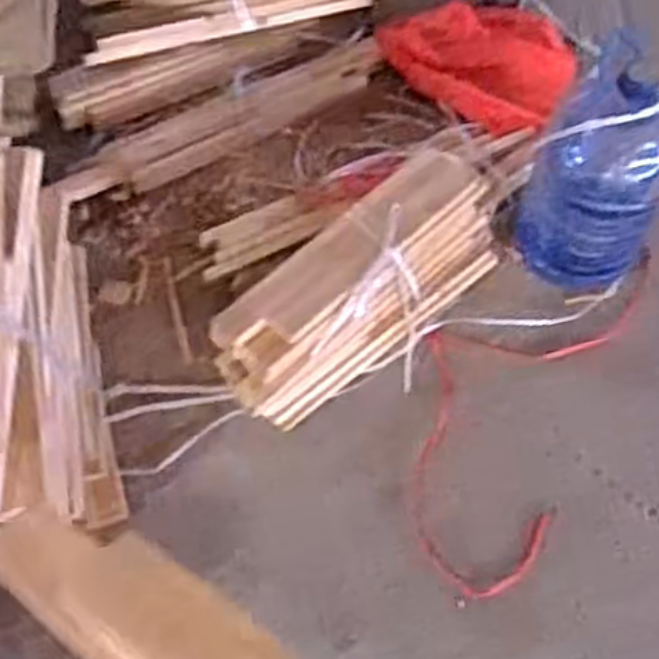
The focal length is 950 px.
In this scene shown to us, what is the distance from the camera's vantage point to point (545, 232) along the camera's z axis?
1366 mm

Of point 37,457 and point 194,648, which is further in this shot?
point 37,457

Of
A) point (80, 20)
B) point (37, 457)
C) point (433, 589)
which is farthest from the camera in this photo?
point (80, 20)

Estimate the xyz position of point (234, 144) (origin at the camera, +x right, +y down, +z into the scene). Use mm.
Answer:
(-148, -291, 1561)

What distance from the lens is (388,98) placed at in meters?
1.609

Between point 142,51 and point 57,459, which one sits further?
point 142,51

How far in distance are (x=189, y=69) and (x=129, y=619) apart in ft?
3.882

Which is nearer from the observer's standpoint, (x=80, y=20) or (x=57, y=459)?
(x=57, y=459)

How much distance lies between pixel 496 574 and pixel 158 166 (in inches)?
31.50

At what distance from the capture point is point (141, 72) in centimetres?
157.6

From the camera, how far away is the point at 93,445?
128.0 cm

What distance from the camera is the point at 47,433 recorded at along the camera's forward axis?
1149 millimetres

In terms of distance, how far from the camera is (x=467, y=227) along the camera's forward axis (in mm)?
1363

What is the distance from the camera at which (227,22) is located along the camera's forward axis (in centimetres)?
159.7

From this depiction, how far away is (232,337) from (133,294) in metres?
0.250

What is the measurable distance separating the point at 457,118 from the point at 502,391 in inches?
19.17

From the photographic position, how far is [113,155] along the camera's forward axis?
1503 millimetres

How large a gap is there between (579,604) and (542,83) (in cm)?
82.2

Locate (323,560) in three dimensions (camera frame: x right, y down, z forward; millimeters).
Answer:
(-8, 312, 1269)

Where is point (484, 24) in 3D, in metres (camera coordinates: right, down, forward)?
(0.256, -0.498, 1.597)

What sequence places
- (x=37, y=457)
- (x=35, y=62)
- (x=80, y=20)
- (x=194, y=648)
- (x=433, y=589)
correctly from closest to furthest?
(x=194, y=648) → (x=35, y=62) → (x=37, y=457) → (x=433, y=589) → (x=80, y=20)

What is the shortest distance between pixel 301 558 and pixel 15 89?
0.685 meters

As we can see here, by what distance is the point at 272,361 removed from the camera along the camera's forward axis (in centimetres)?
123.4
